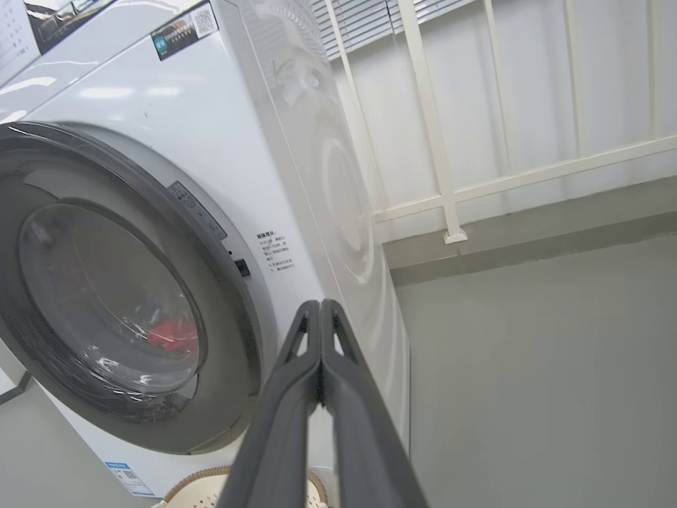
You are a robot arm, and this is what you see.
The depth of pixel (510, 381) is 0.74 meters.
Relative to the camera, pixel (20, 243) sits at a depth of 0.44 meters.
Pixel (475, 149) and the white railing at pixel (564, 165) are 0.28 meters apart.
